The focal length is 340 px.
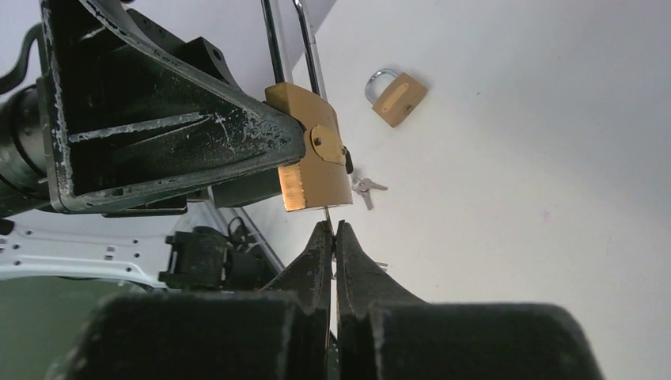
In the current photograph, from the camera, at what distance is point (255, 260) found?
52.7cm

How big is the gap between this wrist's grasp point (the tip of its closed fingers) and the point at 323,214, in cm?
35.9

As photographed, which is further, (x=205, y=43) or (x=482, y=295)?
(x=482, y=295)

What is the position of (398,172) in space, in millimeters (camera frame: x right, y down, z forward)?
(78, -22, 444)

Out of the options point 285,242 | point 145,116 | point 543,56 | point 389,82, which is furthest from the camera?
point 285,242

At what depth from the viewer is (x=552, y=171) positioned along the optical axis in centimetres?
33.0

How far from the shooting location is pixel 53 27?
0.118 m

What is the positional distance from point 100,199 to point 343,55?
542 millimetres

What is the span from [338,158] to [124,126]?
3.13 inches

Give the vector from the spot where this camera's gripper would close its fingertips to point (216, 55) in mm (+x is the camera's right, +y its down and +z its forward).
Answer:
(-74, -100, 61)

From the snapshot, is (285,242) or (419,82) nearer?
(419,82)

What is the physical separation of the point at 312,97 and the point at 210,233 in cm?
41.5

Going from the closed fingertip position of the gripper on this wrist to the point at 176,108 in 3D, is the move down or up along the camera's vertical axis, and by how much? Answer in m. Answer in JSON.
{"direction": "up", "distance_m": 0.046}

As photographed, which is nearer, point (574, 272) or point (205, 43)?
point (205, 43)

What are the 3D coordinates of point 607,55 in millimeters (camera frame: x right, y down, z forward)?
(264, -132, 332)

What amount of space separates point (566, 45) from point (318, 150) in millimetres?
368

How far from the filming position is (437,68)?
45.7 centimetres

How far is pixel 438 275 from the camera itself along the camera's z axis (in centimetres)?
36.9

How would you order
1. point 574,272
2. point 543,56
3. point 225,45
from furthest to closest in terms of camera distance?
point 225,45 > point 543,56 > point 574,272

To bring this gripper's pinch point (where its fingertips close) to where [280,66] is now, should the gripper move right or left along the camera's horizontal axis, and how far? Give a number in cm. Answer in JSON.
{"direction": "left", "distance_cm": 2.1}

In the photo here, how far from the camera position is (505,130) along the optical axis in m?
0.373

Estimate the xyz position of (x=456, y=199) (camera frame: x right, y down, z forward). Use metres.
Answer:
(0.133, 0.010, 0.384)

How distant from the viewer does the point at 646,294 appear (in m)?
0.262

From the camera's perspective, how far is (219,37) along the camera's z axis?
2.102 feet

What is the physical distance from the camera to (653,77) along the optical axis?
0.996ft

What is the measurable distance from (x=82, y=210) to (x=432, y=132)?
0.385m

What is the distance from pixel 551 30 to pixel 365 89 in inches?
9.92
